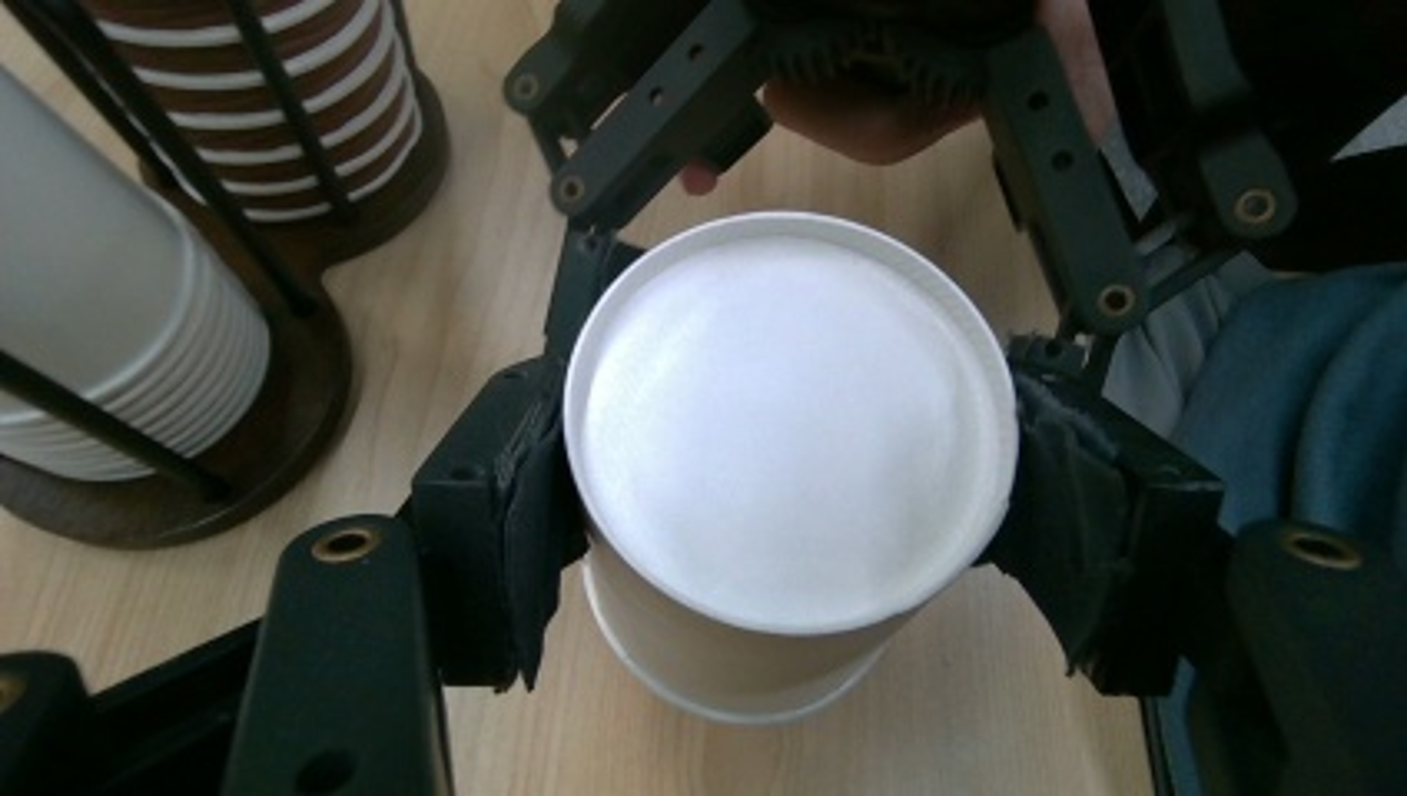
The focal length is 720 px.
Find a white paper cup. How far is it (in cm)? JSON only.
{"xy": [788, 419], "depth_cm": 8.9}
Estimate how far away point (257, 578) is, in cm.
21.4
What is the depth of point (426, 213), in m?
0.273
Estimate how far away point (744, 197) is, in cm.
29.0
